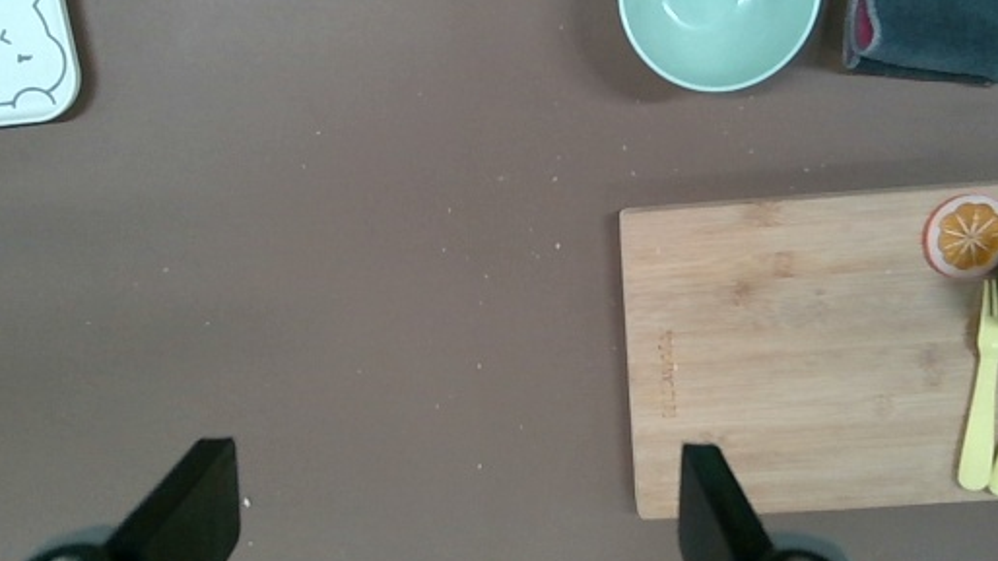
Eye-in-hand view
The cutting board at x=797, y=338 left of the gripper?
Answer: no
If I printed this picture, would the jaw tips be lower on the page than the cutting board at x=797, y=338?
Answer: yes
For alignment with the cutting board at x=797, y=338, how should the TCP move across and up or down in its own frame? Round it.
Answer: 21 cm right / 9 cm down
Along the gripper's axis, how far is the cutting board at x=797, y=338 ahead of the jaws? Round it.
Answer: 35 cm
